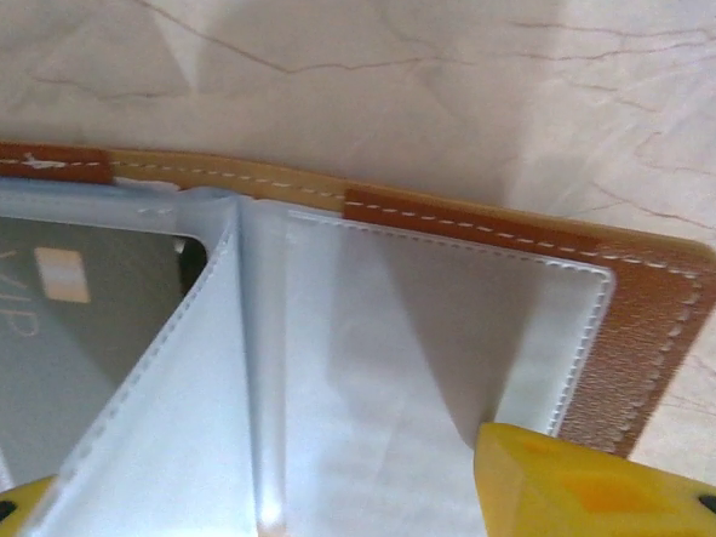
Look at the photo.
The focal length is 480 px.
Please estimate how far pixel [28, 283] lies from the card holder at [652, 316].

Around 11.4 centimeters.

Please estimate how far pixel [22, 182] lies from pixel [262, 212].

Around 4.3 centimeters.

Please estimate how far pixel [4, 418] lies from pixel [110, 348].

Around 3.9 centimeters.

